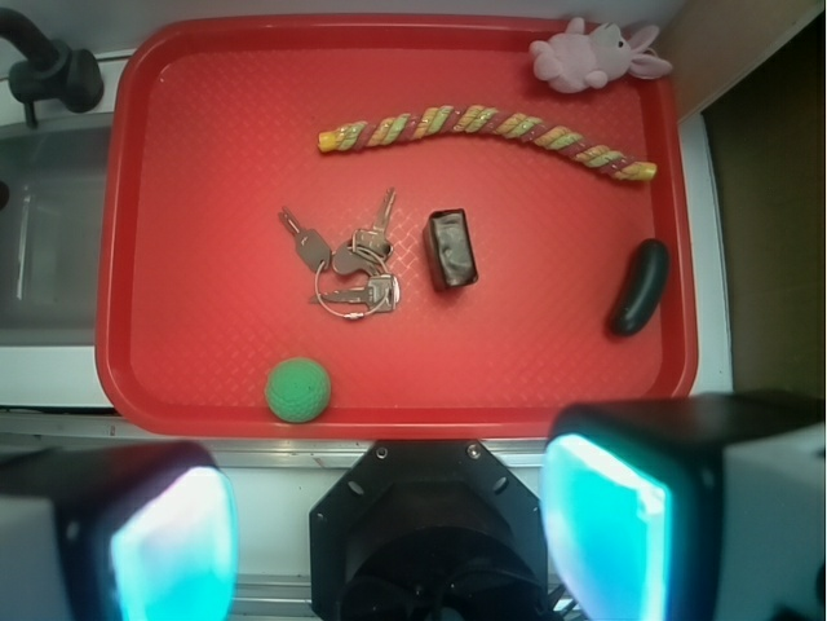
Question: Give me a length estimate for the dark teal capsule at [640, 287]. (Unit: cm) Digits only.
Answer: 7.0

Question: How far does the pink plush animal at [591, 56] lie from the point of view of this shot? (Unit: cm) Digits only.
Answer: 28.5

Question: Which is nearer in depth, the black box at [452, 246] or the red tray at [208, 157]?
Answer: black box

